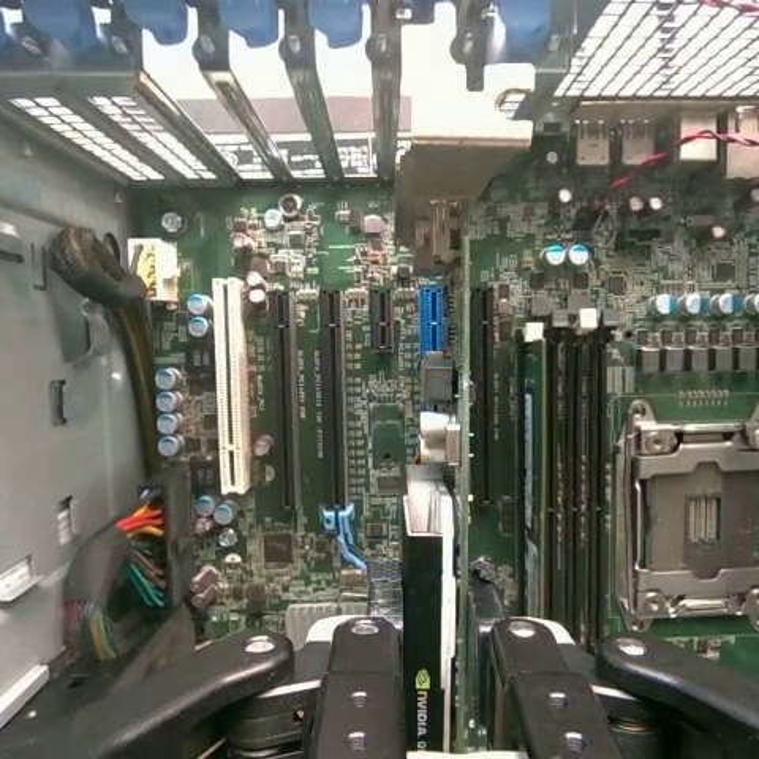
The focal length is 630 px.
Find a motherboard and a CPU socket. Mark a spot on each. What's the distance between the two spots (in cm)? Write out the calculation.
Motherboard: pixel (683, 339), depth ≈ 26.1 cm
CPU socket: pixel (701, 490), depth ≈ 26.4 cm
Gap in the image plane ≈ 6.5 cm
Depth gap = 26.4 - 26.1 = 0.3 cm
Distance = √(gap in the image plane² + depth gap²) = √(6.5² + 0.3²) = 6.5 cm
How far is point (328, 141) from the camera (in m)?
0.204
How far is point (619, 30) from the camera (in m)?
0.169
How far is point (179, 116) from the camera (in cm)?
17.7
